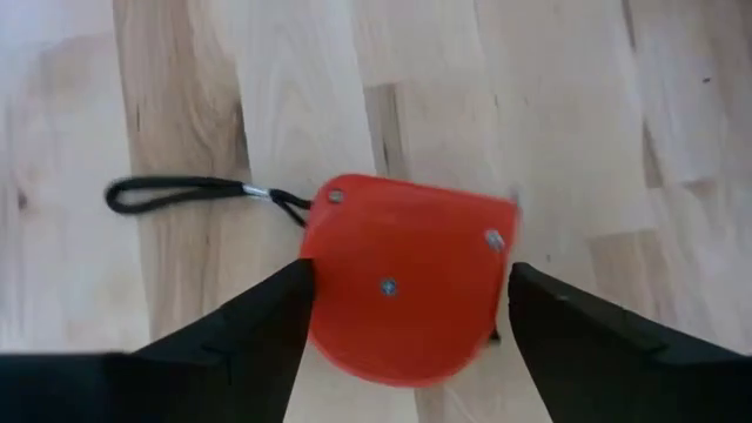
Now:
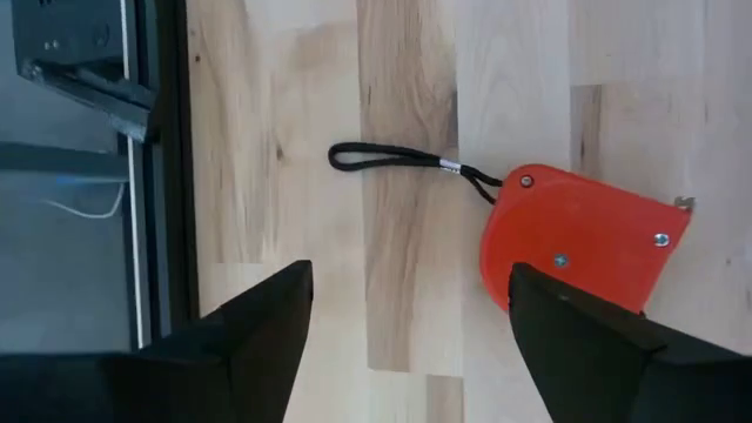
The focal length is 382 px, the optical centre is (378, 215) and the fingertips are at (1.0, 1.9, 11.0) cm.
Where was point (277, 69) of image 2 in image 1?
[15, 95]
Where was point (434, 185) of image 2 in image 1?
[227, 215]
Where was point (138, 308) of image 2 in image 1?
out of view
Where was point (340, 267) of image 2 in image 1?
[117, 341]
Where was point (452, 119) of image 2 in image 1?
[240, 136]
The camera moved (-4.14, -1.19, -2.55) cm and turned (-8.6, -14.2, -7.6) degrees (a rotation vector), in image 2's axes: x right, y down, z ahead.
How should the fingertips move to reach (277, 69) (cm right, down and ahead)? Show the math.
Match in image 1: (15, 95)
Lens distortion: small
Corrected for the turn = (15, 95) rotated by (8.6, 14.2, 7.6) degrees = (167, 19)
Parallax in x = 167 − 277 = -110 px
Pixels from centre = 167 − 378 = -211 px
Depth = (focal length × move right − pixels from centre × move ahead) ÷ parallax = (382 × (-4.14) − (-211) × (-2.55)) ÷ (-110) = (-1581.48 − 538.05) ÷ (-110) = -2119.53 ÷ (-110) = 19.3 cm
Right of the camera = (x − centre x) × depth ÷ focal length = (277 − 378) × 19.3 ÷ 382 = -5.1 cm
Down from the camera = (y − centre y) × depth ÷ focal length = (69 − 215) × 19.3 ÷ 382 = -7.4 cm
From the fingertips = (right, down, depth) − fingertips = (-5.1, -7.4, 19.3) − (1.0, 1.9, 11.0) = (-6.1, -9.3, 8.3) cm
Between the fingers? no
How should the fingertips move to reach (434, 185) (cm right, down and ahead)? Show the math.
Match in image 1: (227, 215)
Lens distortion: small
Corrected for the turn = (227, 215) rotated by (8.6, 14.2, 7.6) degrees = (332, 146)
Parallax in x = 332 − 434 = -102 px
Pixels from centre = 332 − 378 = -46 px
Depth = (focal length × move right − pixels from centre × move ahead) ÷ parallax = (382 × (-4.14) − (-46) × (-2.55)) ÷ (-102) = (-1581.48 − 117.3) ÷ (-102) = -1698.78 ÷ (-102) = 16.7 cm
Right of the camera = (x − centre x) × depth ÷ focal length = (434 − 378) × 16.7 ÷ 382 = 2.4 cm
Down from the camera = (y − centre y) × depth ÷ focal length = (185 − 215) × 16.7 ÷ 382 = -1.3 cm
From the fingertips = (right, down, depth) − fingertips = (2.4, -1.3, 16.7) − (1.0, 1.9, 11.0) = (1.4, -3.2, 5.7) cm
Between the fingers? no
